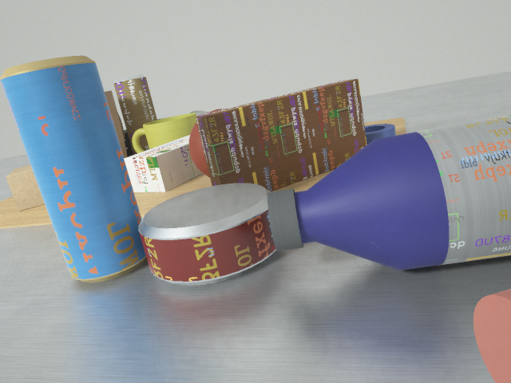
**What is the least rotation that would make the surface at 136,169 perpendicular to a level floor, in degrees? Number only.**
0

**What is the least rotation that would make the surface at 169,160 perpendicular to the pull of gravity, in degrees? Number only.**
90

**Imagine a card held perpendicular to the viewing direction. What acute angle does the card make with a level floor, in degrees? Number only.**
74

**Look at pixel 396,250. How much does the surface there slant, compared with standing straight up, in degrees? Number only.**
18

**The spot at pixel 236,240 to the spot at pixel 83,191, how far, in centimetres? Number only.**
9.6

